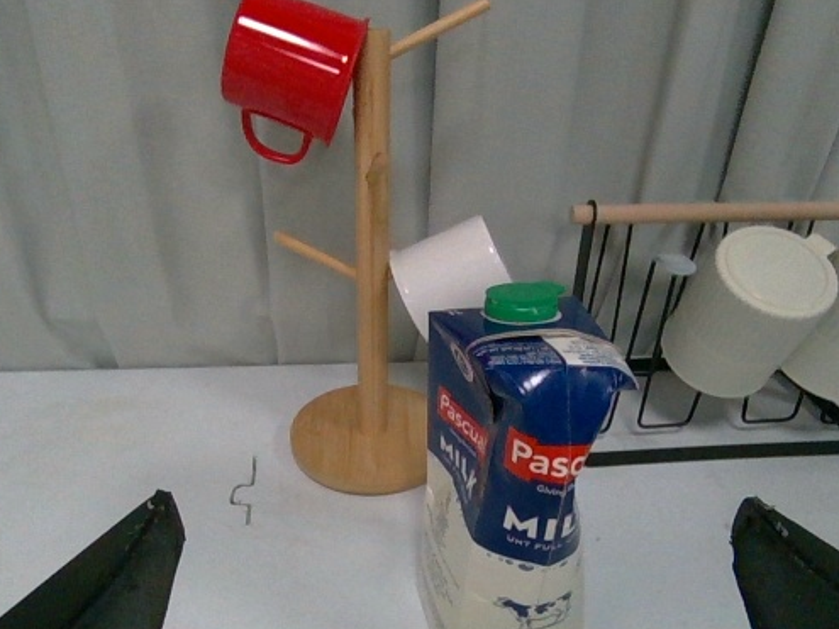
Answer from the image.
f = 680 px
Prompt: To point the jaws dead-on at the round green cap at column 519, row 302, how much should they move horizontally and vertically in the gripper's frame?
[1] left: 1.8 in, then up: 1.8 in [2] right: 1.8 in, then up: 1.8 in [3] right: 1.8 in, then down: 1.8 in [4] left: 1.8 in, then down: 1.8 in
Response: 3

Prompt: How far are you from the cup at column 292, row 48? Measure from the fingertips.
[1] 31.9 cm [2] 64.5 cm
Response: 1

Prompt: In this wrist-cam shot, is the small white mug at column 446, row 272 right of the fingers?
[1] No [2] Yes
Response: 2

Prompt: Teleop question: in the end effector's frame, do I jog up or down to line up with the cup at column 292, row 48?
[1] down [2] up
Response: 2

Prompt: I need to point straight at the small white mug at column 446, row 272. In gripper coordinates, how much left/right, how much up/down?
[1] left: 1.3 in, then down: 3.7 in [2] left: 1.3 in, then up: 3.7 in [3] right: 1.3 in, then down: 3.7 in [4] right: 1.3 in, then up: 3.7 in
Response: 3

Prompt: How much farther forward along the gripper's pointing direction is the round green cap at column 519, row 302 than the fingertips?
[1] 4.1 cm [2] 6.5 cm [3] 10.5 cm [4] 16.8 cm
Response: 4

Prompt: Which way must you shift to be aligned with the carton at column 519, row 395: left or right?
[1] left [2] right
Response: 2

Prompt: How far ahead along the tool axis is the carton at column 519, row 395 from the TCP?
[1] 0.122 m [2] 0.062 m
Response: 1

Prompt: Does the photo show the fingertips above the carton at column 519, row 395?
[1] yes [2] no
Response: 2

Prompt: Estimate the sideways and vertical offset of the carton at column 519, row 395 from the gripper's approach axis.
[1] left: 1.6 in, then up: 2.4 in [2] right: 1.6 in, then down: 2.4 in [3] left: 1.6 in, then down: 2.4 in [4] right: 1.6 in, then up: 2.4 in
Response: 2

